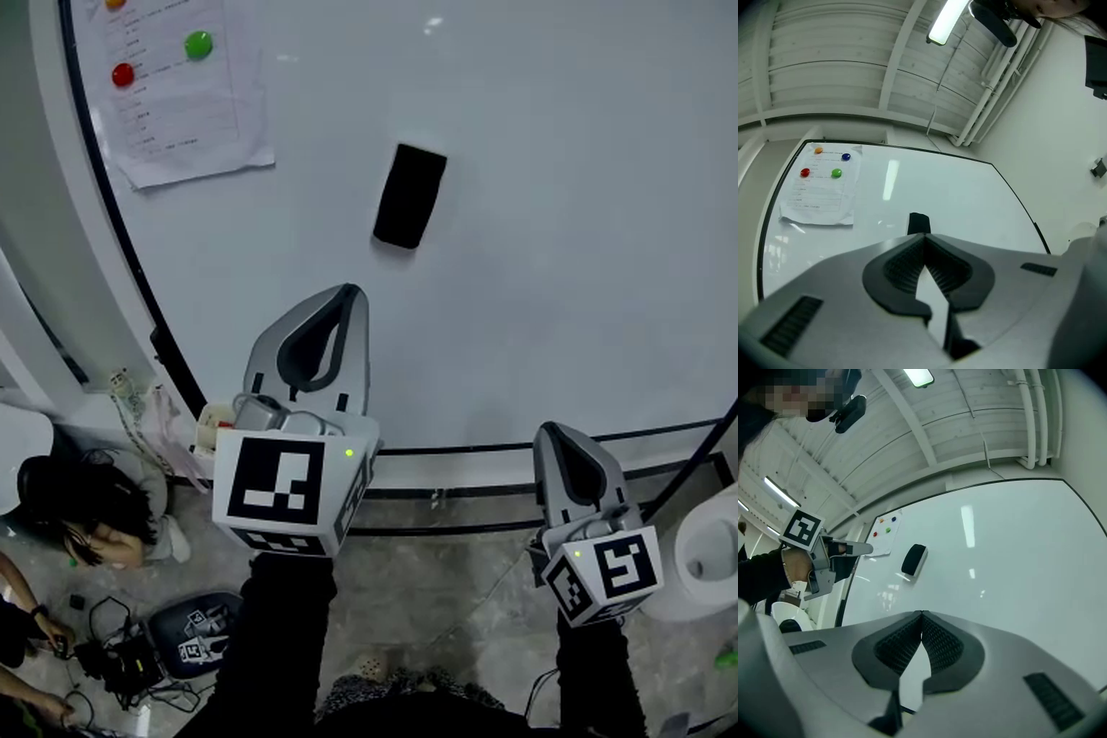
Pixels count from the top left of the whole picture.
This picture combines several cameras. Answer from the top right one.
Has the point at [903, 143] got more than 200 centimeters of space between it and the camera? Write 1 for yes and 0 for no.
0
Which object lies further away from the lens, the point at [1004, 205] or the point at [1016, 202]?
the point at [1016, 202]
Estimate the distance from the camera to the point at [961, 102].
142.4 centimeters
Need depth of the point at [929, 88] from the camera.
118.0 centimeters
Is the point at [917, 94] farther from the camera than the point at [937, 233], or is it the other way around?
the point at [917, 94]
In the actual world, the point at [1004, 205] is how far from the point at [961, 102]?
170.0 centimeters
